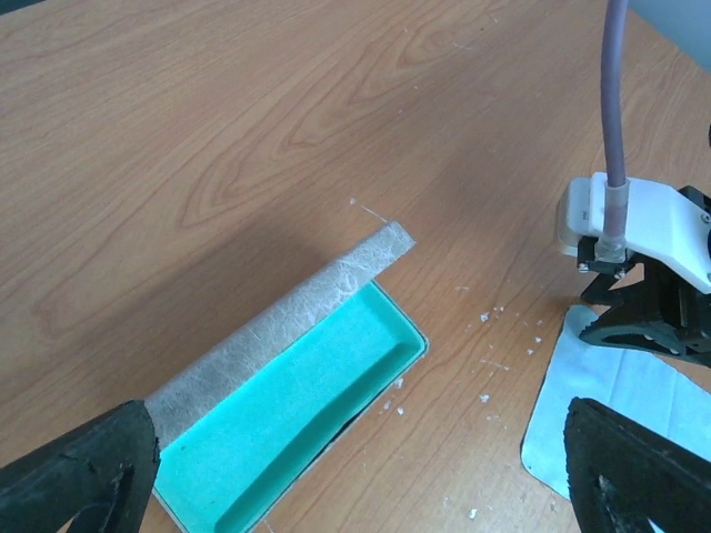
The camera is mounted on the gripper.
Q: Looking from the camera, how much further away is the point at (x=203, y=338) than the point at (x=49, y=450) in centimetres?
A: Roughly 18.0 cm farther from the camera.
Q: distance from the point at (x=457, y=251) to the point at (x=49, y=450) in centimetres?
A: About 28.5 cm, straight-line.
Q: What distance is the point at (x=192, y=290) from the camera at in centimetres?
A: It's about 25.8 cm away.
